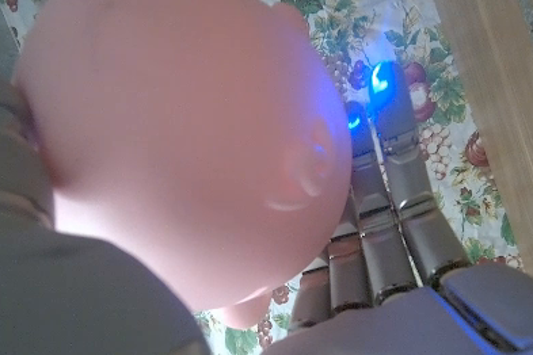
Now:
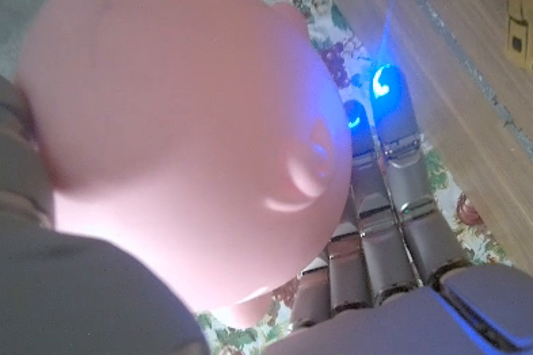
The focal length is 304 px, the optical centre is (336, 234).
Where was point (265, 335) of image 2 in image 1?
hidden
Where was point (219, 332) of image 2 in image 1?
hidden
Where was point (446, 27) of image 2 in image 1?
out of view
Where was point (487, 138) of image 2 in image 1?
[515, 72]
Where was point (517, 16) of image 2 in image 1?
out of view
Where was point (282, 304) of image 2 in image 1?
hidden
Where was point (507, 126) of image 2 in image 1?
out of view
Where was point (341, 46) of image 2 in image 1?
out of view
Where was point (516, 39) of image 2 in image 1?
out of view
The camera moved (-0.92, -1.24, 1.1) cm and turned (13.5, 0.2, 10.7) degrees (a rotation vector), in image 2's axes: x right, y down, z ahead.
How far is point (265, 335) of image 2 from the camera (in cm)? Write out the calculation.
Match in image 1: hidden, so can't triangulate
Estimated depth ≈ 59.6 cm
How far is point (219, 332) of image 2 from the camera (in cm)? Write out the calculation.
Match in image 1: hidden, so can't triangulate
Estimated depth ≈ 61.5 cm
